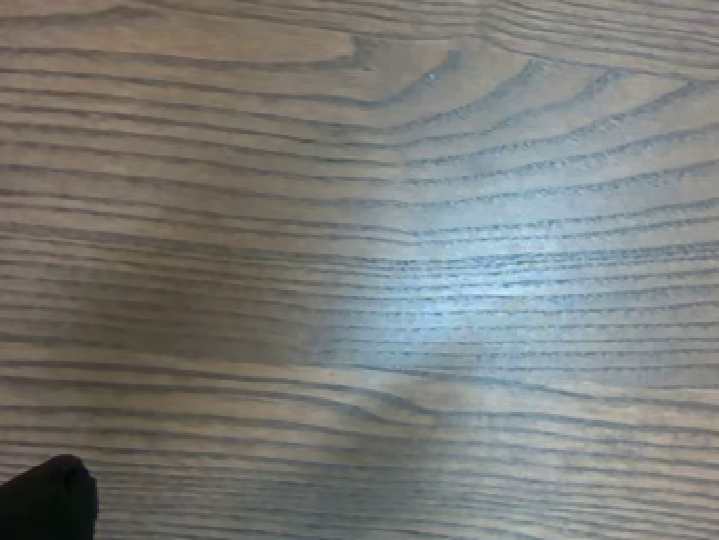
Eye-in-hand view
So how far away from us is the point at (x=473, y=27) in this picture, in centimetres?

approx. 23.4 cm

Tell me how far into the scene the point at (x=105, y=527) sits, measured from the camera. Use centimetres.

approx. 22.0 cm

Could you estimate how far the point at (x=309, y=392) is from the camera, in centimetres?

approx. 22.4 cm

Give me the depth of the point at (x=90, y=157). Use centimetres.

approx. 22.9 cm

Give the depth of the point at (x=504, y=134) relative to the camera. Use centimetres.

approx. 23.1 cm

